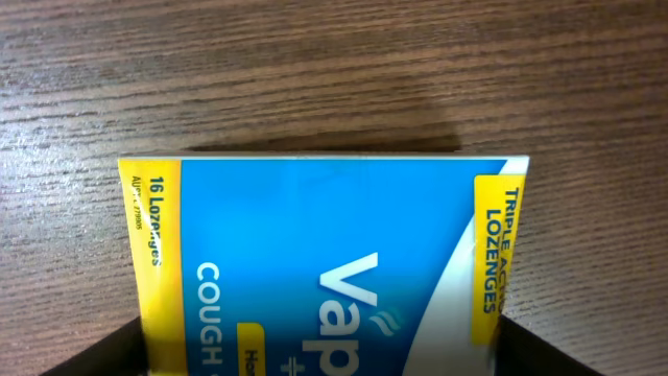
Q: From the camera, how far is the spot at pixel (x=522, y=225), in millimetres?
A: roughly 101 mm
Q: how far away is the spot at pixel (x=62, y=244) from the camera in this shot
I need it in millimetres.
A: roughly 97 mm
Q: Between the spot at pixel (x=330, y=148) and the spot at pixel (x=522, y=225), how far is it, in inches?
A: roughly 2.4 in
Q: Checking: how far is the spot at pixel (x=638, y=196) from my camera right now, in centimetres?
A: roughly 10.1 cm
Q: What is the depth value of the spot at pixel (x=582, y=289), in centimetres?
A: roughly 10.6 cm
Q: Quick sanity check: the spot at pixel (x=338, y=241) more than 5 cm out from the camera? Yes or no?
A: yes
